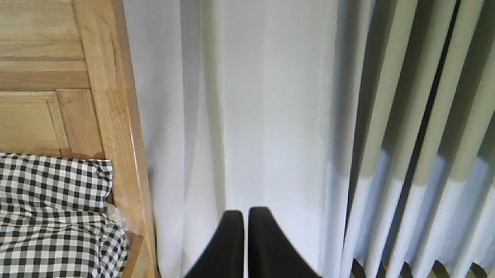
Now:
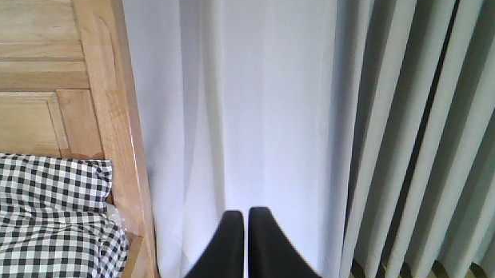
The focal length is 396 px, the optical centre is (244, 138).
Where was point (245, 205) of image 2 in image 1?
[245, 205]
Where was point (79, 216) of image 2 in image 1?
[79, 215]
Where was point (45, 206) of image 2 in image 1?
[45, 206]
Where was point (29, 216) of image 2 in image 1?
[30, 216]
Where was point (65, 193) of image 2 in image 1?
[66, 193]
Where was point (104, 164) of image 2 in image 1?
[104, 164]
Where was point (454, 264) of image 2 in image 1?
[454, 264]
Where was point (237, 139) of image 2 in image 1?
[238, 139]
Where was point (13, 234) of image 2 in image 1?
[14, 234]
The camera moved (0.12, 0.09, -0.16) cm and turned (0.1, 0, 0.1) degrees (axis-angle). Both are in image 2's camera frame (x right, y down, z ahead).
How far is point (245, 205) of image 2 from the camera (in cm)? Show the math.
Same point in image 1: (245, 205)
Lens distortion: small
Corrected for the turn = (245, 205) rotated by (-0.1, 0, -0.1) degrees = (245, 206)
Disparity in y = 206 − 205 = 1 px, too small to triangulate
Depth by eye ≈ 89.2 cm
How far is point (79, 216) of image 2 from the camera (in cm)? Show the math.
Same point in image 1: (79, 215)
Lens distortion: small
Corrected for the turn = (79, 215) rotated by (-0.1, 0, -0.1) degrees = (79, 216)
Disparity in x = 79 − 79 = 0 px, too small to triangulate
Depth by eye ≈ 73.4 cm
